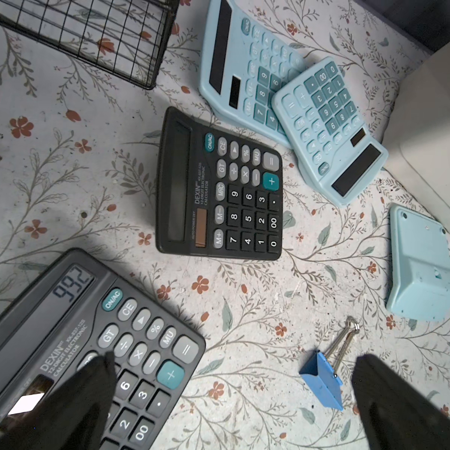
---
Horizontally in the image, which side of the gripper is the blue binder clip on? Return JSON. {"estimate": "right"}
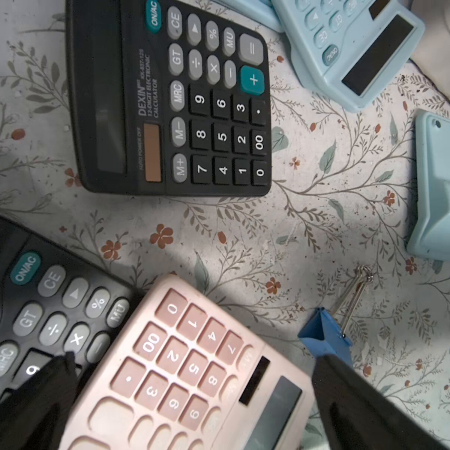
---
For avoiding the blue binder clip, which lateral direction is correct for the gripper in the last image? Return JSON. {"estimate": "left"}
